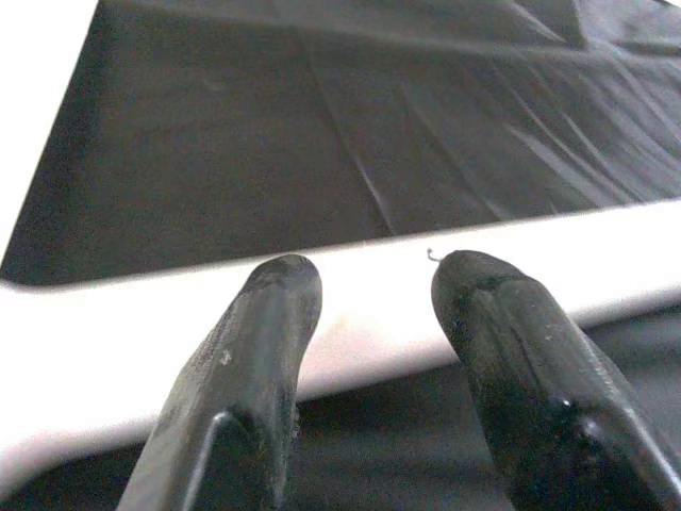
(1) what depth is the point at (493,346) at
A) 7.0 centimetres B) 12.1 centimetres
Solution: A
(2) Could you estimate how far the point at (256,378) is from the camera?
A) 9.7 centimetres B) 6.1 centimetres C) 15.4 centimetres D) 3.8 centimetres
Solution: B
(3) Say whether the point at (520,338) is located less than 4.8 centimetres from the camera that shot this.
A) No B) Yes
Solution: A
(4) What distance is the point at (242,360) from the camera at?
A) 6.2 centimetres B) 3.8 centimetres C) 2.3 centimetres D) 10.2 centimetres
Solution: A
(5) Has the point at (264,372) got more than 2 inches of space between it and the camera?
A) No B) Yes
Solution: B
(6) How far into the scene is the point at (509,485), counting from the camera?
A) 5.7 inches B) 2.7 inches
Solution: B
